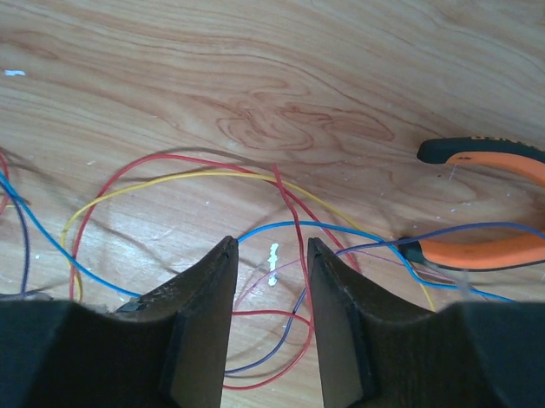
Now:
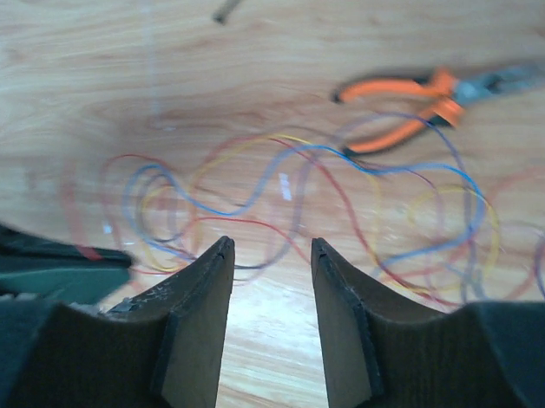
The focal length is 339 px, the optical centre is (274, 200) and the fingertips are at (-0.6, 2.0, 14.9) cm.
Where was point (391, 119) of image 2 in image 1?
[502, 229]
